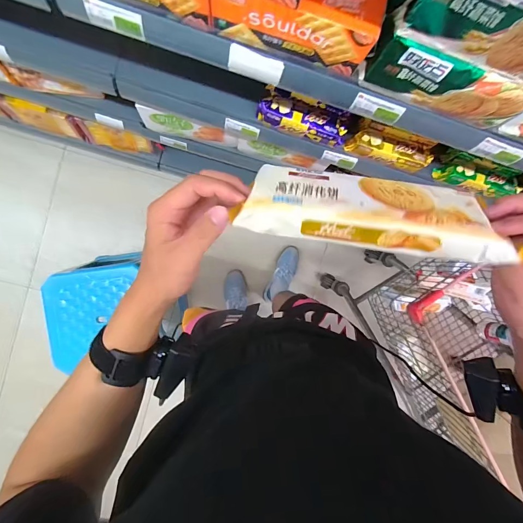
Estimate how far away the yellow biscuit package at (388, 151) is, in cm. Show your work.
Edge pixels: (348, 139), (429, 163)
Actual size ≈ 18.6 cm
Apparent size = √((429 - 348)² + (163 - 139)²) = 84 px
Focal length ≈ 310 px
Distance from the camera = focal length × actual size / apparent size = 310 × 18.6 / 84 = 68.6 cm
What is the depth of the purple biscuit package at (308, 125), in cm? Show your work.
Edge pixels: (257, 106), (347, 135)
Actual size ≈ 20.2 cm
Apparent size = √((347 - 257)² + (135 - 106)²) = 95 px
Distance from the camera = focal length × actual size / apparent size = 310 × 20.2 / 95 = 65.9 cm
